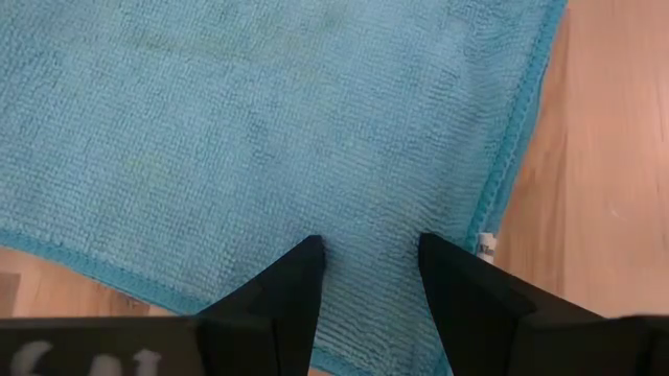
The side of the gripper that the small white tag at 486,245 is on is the right.
